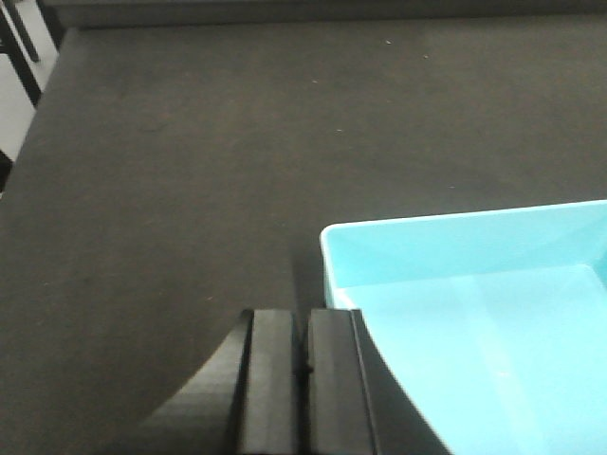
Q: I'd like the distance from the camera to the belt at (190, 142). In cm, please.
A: 65.7 cm.
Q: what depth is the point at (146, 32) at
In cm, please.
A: 83.2 cm.
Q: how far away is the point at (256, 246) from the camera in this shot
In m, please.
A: 0.541 m.
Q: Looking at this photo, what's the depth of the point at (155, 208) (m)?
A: 0.578 m.
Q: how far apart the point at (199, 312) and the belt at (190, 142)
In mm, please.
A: 266 mm.
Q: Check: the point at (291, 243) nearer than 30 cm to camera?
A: No.
